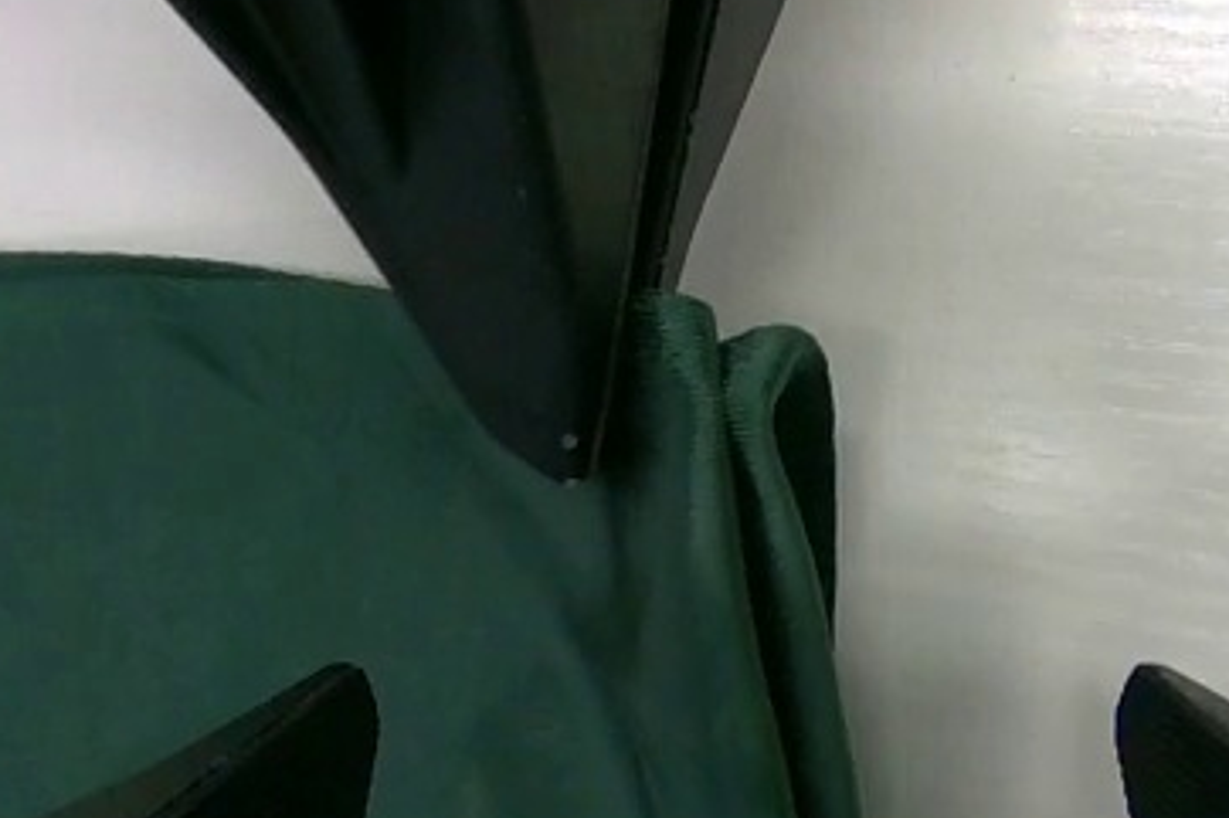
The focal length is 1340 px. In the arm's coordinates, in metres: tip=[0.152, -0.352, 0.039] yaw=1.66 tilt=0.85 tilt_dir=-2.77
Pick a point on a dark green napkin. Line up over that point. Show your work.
Dark green napkin: at (35, 517)
Going straight down, the gripper lands at: (777, 693)
Offset right in the picture ≈ -0.123 m
Offset up in the picture ≈ 0.019 m
Picture right, in the arm's axes = (cos(yaw), sin(yaw)) = (cos(1.66), sin(1.66)) = (-0.089, 0.996)
Picture up, in the arm's axes = (-sin(yaw), cos(yaw)) = (-0.996, -0.089)
Move = offset right × picture right + offset up × picture up = -0.123 × (-0.089, 0.996) + 0.019 × (-0.996, -0.089) = (-0.008, -0.124) m
Target = tip + move = (0.152, -0.352) + (-0.008, -0.124) = (0.144, -0.476) m
Length of the move = √((-0.008)² + (-0.124)²) = 0.124 m
Lined up already (within 0.02 m)? 0.124 ≥ 0.02, so no
